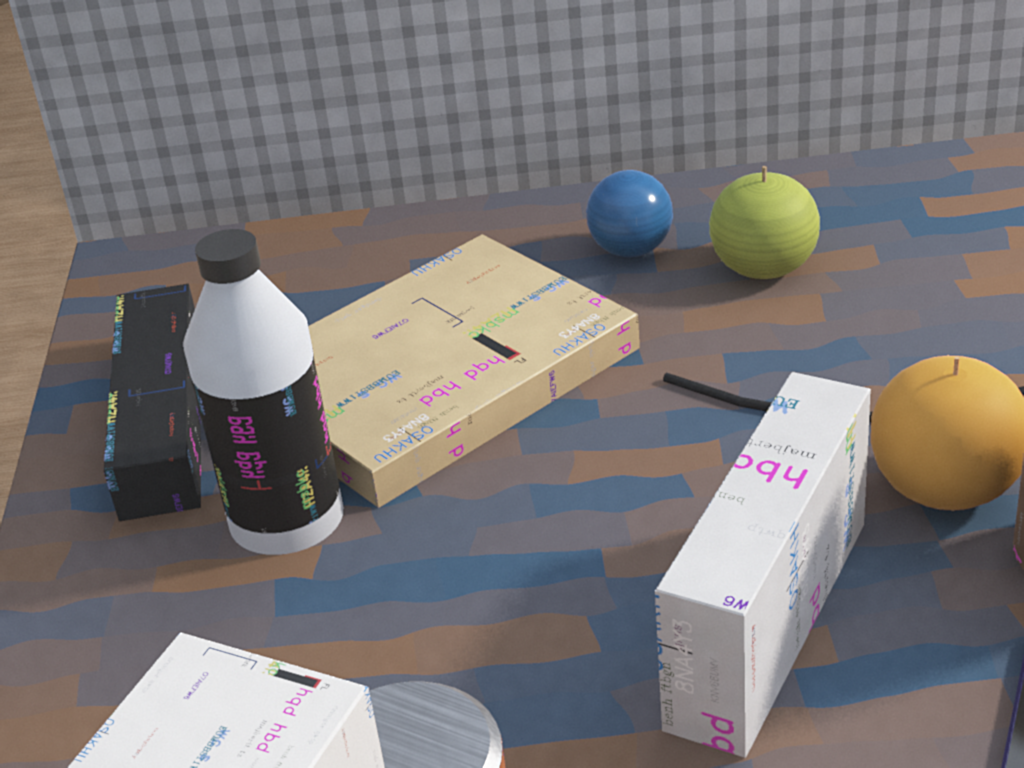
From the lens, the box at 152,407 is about 93 centimeters away.
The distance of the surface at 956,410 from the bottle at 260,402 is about 35 centimeters.
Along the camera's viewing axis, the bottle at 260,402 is 81 centimeters out.
